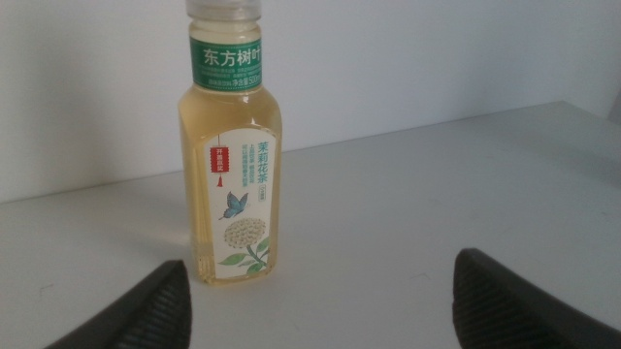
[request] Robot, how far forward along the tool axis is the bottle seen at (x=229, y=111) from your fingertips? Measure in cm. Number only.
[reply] 15
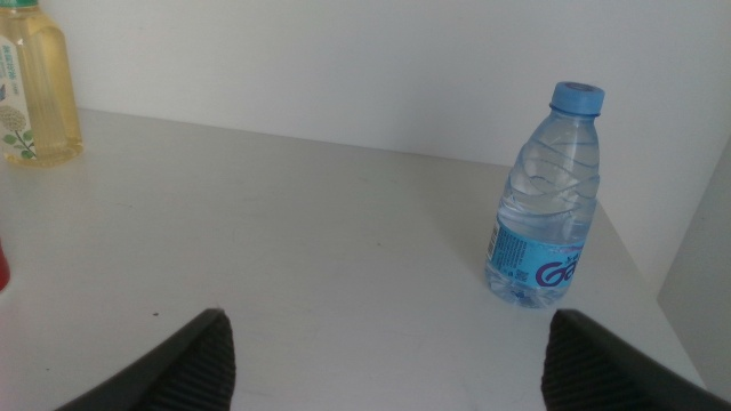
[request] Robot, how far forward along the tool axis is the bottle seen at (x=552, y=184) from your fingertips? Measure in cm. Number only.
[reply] 23
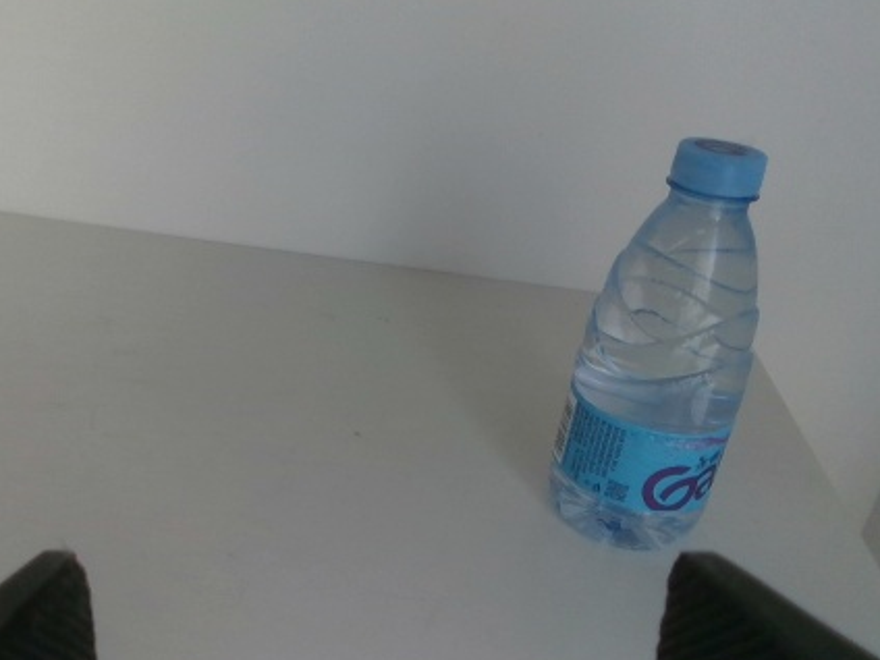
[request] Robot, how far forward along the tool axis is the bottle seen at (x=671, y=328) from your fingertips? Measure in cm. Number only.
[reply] 23
